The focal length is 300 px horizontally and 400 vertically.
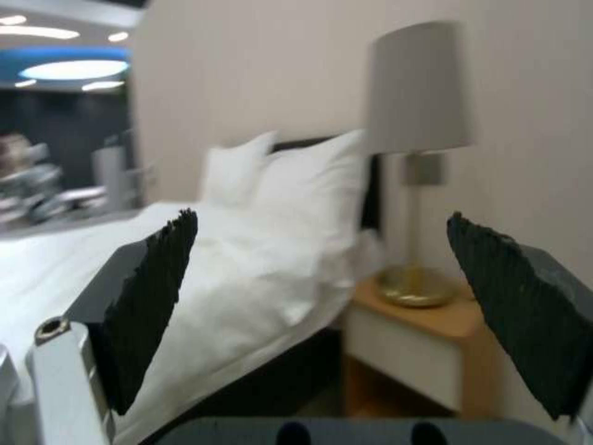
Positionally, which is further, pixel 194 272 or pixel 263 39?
pixel 263 39

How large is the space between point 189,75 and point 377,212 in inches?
86.95

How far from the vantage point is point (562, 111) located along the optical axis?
85.5 centimetres

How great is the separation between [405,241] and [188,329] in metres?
0.91

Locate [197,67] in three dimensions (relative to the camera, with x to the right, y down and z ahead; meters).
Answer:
(-0.866, -1.031, 2.616)

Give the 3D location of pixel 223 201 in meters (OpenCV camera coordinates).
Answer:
(-0.432, -0.098, 1.762)

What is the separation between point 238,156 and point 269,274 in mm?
1054

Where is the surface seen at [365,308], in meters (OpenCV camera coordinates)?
(0.216, 0.198, 0.941)

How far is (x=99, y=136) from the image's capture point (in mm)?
4524

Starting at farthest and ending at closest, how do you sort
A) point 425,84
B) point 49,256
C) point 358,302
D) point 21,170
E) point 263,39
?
point 21,170
point 263,39
point 49,256
point 358,302
point 425,84

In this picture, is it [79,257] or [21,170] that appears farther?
[21,170]

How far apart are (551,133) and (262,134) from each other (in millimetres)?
1478

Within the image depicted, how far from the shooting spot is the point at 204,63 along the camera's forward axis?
99.06 inches

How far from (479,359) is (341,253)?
0.47 metres

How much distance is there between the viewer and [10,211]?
4025 mm

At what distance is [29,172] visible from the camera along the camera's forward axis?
4.18 metres

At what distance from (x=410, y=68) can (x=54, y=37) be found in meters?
5.29

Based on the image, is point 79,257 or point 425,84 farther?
point 79,257

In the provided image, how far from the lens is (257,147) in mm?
1767

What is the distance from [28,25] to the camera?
160.31 inches

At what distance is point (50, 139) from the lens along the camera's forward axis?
432.9 centimetres

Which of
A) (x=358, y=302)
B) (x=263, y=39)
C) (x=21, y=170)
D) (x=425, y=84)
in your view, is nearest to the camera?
(x=425, y=84)

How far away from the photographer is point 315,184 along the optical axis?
126.4cm
